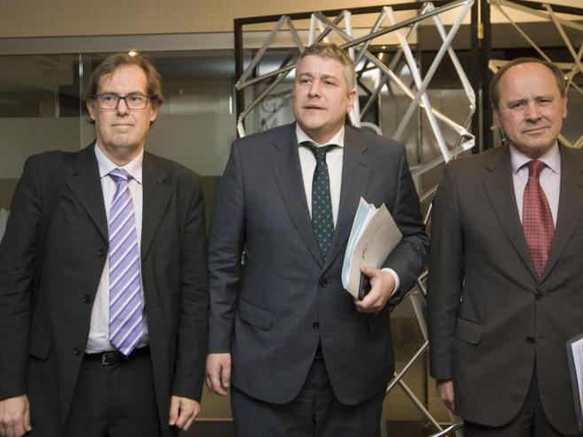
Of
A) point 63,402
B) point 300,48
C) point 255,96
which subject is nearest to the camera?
point 63,402

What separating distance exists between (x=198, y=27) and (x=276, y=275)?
296 cm

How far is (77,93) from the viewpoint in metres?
4.73

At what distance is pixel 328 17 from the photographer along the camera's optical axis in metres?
4.18

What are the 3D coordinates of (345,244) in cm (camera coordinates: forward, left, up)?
(194, -15, -7)

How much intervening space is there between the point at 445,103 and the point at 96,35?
2368 mm

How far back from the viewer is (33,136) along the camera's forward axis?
15.6 ft

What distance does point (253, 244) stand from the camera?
79.5 inches

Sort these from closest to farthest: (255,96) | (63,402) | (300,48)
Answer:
(63,402) → (300,48) → (255,96)

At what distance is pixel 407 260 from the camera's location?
6.47 feet

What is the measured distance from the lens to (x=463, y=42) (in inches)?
203

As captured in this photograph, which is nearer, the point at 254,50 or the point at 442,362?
the point at 442,362

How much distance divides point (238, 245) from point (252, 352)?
0.30m

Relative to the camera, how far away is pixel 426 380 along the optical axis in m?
4.08

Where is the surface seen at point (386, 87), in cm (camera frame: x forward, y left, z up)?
(435, -58, 80)

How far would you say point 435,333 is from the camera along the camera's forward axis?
200cm

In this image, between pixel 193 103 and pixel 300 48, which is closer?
pixel 300 48

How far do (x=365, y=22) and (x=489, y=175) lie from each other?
105 inches

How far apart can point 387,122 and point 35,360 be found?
288cm

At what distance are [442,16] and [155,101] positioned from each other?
9.07 feet

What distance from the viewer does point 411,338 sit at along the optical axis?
13.8ft

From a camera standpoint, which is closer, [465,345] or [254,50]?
[465,345]

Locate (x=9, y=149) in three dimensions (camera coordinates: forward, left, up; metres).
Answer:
(4.75, 1.84, 0.45)
